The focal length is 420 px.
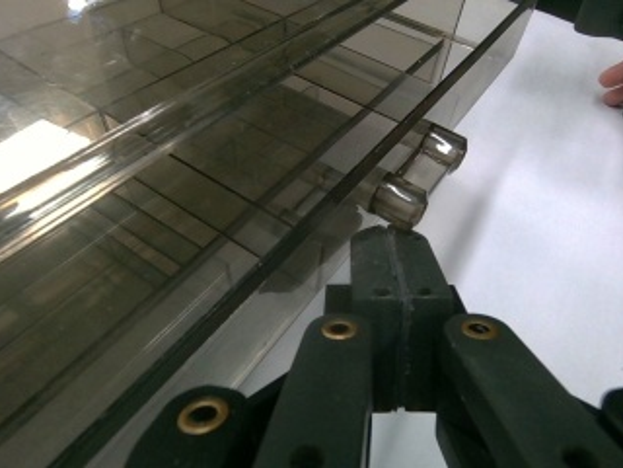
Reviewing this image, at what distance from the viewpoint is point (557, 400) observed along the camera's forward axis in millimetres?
53

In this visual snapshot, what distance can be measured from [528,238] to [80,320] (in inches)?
7.92

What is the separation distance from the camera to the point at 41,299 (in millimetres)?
160

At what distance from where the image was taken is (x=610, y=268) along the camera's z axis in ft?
0.66

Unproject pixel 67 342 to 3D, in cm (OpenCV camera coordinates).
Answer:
(-8.1, 3.6, 14.6)

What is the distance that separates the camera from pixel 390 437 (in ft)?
0.47

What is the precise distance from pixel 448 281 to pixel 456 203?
0.168 ft

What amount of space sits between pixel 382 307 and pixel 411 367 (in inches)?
0.51

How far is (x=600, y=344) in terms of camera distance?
0.567 ft

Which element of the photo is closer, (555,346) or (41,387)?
(41,387)

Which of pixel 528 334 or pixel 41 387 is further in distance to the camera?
pixel 528 334

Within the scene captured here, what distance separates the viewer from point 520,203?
0.733 ft

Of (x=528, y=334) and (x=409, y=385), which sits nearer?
(x=409, y=385)

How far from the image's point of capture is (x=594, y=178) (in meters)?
0.24

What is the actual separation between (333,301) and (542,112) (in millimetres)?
269

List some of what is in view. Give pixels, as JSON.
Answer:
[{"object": "small round knob", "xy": [403, 201]}]

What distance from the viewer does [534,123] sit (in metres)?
0.27

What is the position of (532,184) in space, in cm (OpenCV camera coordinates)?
(12.8, -2.9, 23.4)
